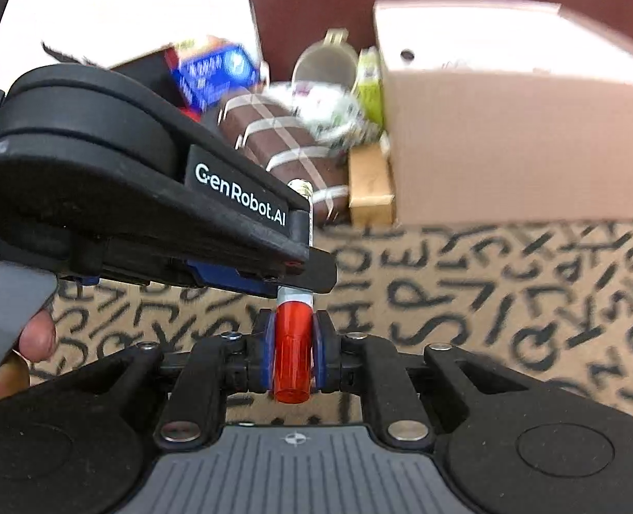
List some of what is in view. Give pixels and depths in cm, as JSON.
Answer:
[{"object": "cloth", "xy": [516, 305], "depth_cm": 20.8}, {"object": "brown white-striped case", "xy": [284, 144], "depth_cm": 28.5}]

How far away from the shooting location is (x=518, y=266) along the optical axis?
9.02 inches

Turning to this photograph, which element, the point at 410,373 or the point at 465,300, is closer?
the point at 410,373

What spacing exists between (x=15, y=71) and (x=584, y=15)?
93.9 centimetres

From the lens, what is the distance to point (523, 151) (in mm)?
214

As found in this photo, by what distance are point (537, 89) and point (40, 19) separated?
2.310ft

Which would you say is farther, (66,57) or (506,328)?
(66,57)

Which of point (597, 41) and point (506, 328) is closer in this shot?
point (506, 328)

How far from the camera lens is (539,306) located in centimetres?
20.3

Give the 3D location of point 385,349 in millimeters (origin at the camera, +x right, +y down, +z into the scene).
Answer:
(17, 23, 93)

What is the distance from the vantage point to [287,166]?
27.6 cm

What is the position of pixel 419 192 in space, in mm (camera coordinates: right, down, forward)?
(69, -42, 250)

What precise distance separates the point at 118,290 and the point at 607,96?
36.7 cm

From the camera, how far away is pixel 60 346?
0.754 feet

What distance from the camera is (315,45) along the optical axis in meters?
0.41

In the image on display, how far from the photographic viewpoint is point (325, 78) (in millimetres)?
430

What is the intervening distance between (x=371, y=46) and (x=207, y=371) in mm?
475

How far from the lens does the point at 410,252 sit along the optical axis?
256 millimetres
